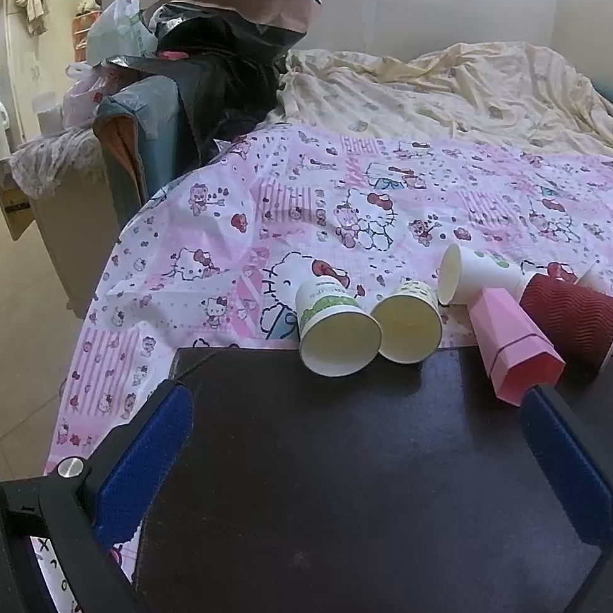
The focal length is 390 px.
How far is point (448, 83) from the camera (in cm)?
129.5
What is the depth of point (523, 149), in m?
0.94
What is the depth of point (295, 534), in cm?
22.0
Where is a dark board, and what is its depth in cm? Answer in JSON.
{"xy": [352, 468], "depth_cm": 26.9}
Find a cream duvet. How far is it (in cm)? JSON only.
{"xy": [477, 91], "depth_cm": 124.5}
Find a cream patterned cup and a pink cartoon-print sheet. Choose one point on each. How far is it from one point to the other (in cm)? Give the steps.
Cream patterned cup: at (410, 320), depth ≈ 34.6 cm
Pink cartoon-print sheet: at (477, 197), depth ≈ 63.5 cm
Offset across the image ≈ 23.7 cm
Depth offset = 63.5 - 34.6 = 28.9 cm
Distance = sqrt(offset across the image^2 + depth offset^2) = sqrt(23.7^2 + 28.9^2) = 37.4 cm
